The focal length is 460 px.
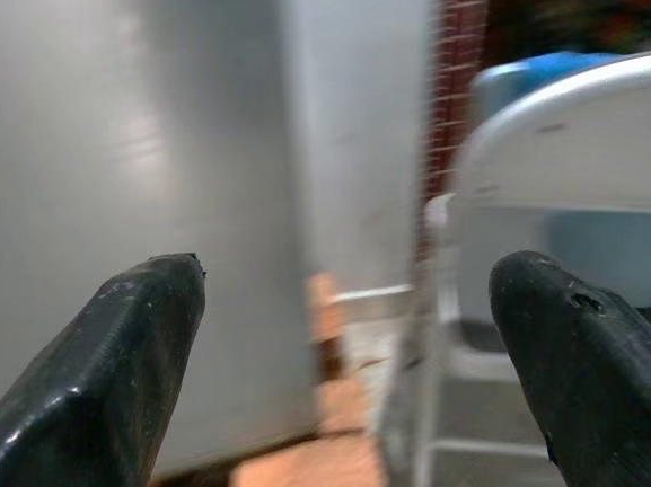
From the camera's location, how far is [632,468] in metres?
0.063

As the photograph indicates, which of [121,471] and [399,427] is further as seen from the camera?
[399,427]

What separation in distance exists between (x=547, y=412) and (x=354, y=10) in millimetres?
852

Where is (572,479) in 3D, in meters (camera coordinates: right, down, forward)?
(0.041, 0.039, 0.076)

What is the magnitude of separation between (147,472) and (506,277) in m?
0.077

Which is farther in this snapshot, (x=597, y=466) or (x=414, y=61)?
(x=414, y=61)

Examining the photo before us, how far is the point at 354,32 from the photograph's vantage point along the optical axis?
827 millimetres

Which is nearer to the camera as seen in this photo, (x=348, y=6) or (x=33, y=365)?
(x=33, y=365)

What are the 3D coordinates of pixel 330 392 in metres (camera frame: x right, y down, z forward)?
(0.007, 0.266, 0.818)

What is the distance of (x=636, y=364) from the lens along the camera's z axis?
2.44 inches

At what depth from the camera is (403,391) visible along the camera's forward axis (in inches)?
32.94

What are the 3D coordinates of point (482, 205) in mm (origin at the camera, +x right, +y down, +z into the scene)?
(134, -32, 397)

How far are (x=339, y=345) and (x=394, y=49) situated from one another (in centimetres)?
57.6

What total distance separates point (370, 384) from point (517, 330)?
2.748ft

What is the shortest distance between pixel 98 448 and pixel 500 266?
0.082 meters

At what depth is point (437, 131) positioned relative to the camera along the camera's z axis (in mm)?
937

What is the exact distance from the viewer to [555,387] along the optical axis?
0.259 ft

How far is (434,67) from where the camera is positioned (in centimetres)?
88.1

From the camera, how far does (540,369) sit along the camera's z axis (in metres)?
0.083

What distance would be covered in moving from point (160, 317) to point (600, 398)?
0.069 metres

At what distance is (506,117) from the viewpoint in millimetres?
359
